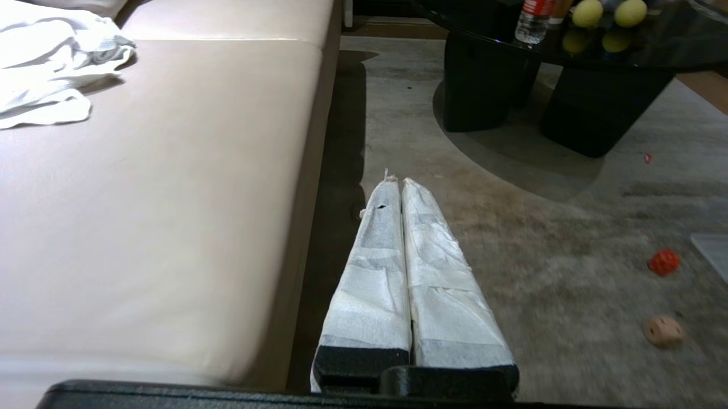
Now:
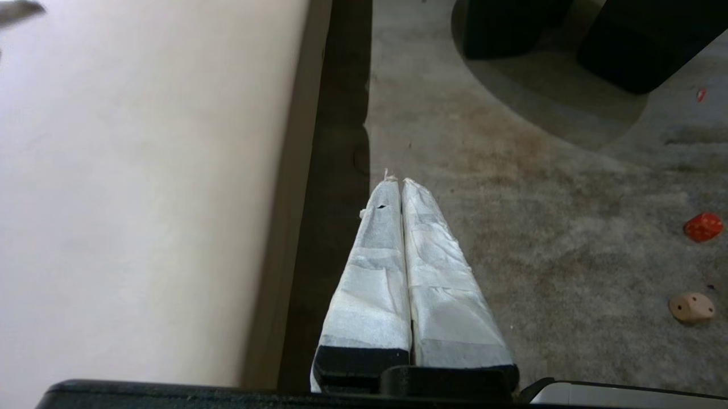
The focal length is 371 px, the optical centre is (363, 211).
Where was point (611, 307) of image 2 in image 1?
[591, 333]
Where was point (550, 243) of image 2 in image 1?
[530, 279]
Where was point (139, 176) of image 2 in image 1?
[193, 184]
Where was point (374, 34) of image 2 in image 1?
[368, 114]
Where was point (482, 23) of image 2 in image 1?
[457, 102]
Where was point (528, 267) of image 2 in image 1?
[511, 299]
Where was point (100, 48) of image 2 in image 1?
[164, 105]
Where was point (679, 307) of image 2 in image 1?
[651, 330]
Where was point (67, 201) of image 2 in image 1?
[140, 200]
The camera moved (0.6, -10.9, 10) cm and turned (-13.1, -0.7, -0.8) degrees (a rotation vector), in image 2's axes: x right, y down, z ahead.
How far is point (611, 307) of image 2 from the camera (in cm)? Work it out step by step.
In image 1: (591, 333)
Lens distortion: small
Without the rotation = (591, 333) rotated by (13.1, 0.7, 0.8) degrees = (585, 248)
Shift in y = 248 - 307 = -59 px
Pixels from centre = 248 - 211 = 37 px
Depth = (focal length * move down - pixels from centre * move ahead) / shift = (371 * (-10.9) - 37 * 10) / (-59) = (-4043.9 - 370) / (-59) = -4413.9 / (-59) = 74.8 cm
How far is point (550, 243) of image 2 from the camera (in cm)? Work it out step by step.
In image 1: (530, 279)
Lens distortion: small
Without the rotation = (530, 279) rotated by (13.1, 0.7, 0.8) degrees = (532, 196)
Shift in y = 196 - 243 = -47 px
Pixels from centre = 196 - 211 = -15 px
Depth = (focal length * move down - pixels from centre * move ahead) / shift = (371 * (-10.9) - (-15) * 10) / (-47) = (-4043.9 - (-150)) / (-47) = -3893.9 / (-47) = 82.8 cm
